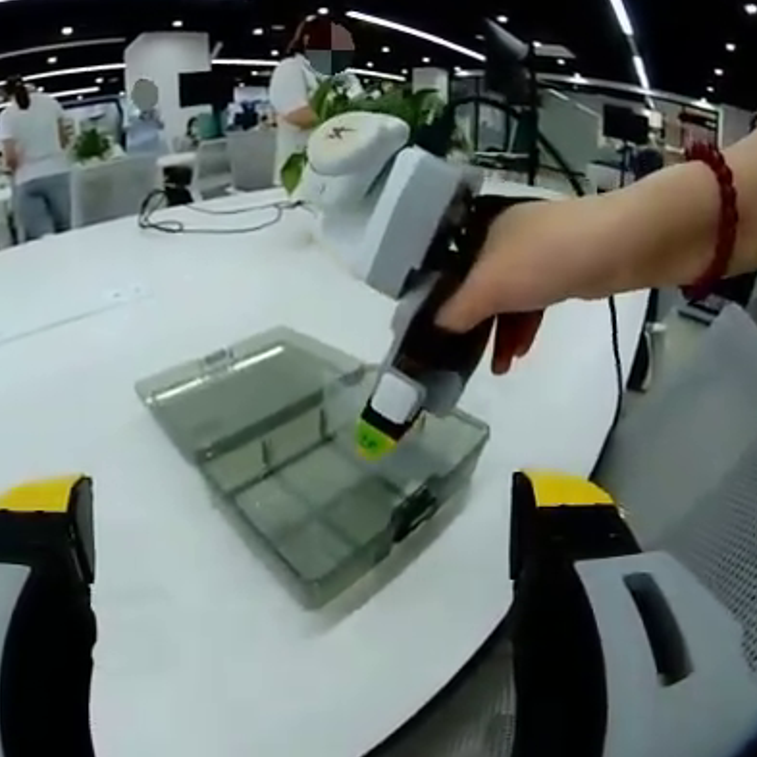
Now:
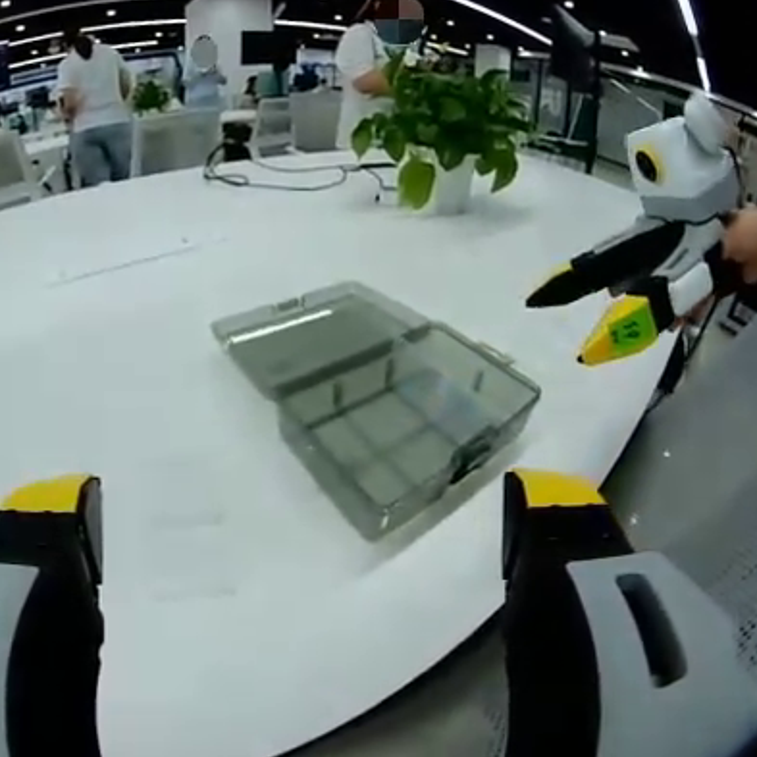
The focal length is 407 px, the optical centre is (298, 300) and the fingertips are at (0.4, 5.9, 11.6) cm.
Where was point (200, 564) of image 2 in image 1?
[135, 642]
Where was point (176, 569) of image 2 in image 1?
[112, 648]
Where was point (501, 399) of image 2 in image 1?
[447, 442]
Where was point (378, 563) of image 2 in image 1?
[322, 634]
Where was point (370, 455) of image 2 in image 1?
[305, 517]
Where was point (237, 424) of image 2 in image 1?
[166, 491]
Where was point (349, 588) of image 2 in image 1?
[293, 663]
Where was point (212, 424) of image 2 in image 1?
[140, 493]
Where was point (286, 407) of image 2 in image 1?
[208, 473]
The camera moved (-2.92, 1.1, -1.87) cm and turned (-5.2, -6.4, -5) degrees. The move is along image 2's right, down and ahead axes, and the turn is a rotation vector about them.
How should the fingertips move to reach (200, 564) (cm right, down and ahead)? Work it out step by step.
Match in image 1: (135, 642)
Lens distortion: too large to triangulate
Depth by eye ≈ 19.2 cm
Right of the camera ≈ -5.6 cm
Down from the camera ≈ 15.1 cm
From the fingertips = (right, down, depth) - fingertips = (-5.6, 15.1, 19.2) - (0.4, 5.9, 11.6) = (-6.0, 9.2, 7.6) cm
Would closing now pinch that exact spot? no
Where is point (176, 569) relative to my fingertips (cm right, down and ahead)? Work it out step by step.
Match in image 1: (112, 648)
Lens distortion: too large to triangulate
Depth by eye ≈ 18.8 cm
Right of the camera ≈ -7.0 cm
Down from the camera ≈ 15.4 cm
From the fingertips = (right, down, depth) - fingertips = (-7.0, 15.4, 18.8) - (0.4, 5.9, 11.6) = (-7.4, 9.5, 7.2) cm
Would closing now pinch that exact spot? no
